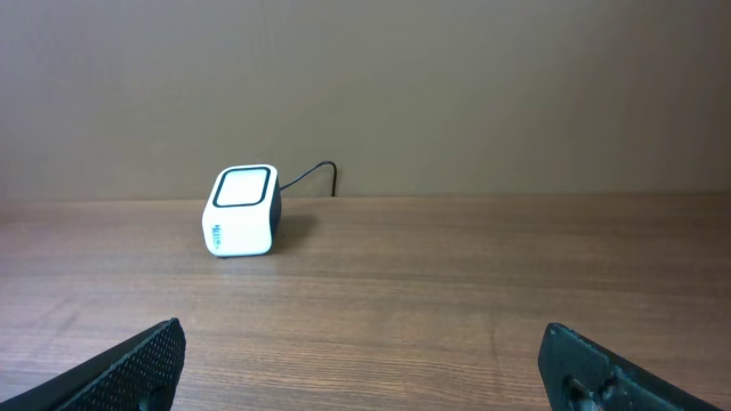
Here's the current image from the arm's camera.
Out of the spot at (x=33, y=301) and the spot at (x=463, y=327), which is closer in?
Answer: spot at (x=463, y=327)
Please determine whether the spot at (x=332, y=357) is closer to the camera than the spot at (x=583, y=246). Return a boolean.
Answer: true
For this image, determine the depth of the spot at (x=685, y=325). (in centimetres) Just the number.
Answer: 33.0
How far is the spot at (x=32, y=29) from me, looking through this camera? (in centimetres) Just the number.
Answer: 58.0
